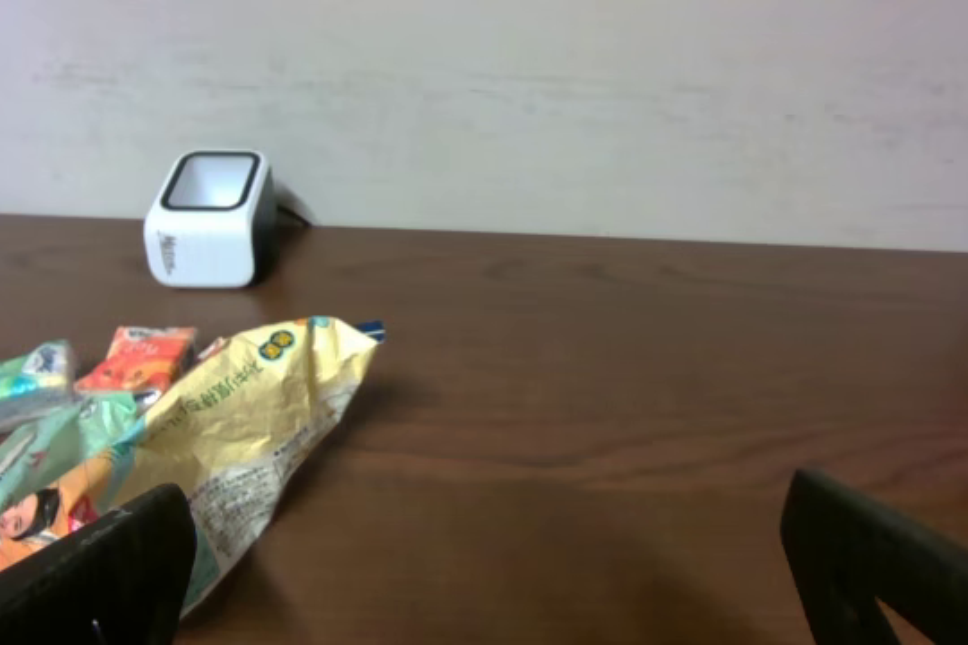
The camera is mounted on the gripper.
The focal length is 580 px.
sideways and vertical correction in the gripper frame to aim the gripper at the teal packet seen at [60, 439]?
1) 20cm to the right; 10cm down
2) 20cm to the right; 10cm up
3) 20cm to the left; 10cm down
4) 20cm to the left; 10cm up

3

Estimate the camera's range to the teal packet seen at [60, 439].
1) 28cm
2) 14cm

1

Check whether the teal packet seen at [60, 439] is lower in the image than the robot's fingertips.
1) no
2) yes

1

